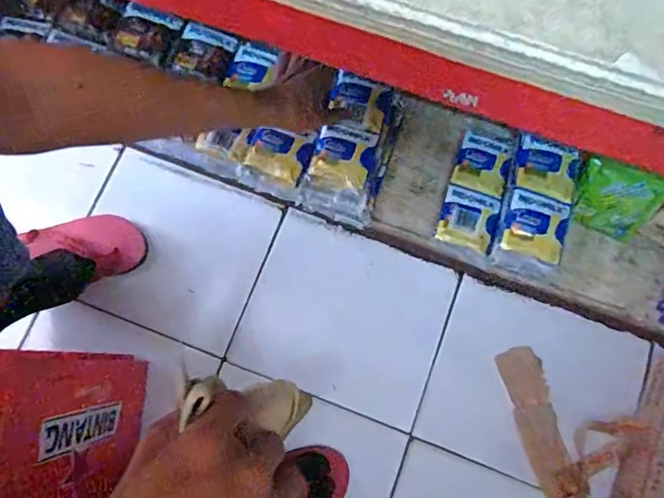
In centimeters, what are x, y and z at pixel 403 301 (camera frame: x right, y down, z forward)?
(11.4, 8.3, 72.1)

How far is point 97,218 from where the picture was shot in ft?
2.402

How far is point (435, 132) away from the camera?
2.285 ft

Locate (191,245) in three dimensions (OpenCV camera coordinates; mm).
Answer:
(-229, -5, 745)

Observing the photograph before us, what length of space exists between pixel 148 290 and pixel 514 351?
1.891 feet

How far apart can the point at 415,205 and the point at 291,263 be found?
0.718 feet

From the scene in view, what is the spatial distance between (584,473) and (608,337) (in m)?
0.194

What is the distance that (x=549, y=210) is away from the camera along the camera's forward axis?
0.585m

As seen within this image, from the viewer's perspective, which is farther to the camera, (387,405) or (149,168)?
(149,168)

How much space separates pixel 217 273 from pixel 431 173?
375 mm

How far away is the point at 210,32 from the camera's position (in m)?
0.642

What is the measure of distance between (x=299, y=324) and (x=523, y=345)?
0.346 meters

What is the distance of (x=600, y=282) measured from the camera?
25.23 inches

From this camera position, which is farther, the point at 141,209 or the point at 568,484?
the point at 141,209

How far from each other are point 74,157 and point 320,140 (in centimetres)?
43.6

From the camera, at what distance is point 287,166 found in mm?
624

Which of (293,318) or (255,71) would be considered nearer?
(255,71)

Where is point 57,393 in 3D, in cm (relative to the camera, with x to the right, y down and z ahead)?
(-30.8, 16.2, 51.1)

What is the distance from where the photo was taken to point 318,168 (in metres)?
0.614

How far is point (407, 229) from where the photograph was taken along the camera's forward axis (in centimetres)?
66.1

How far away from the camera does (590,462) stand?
641 millimetres
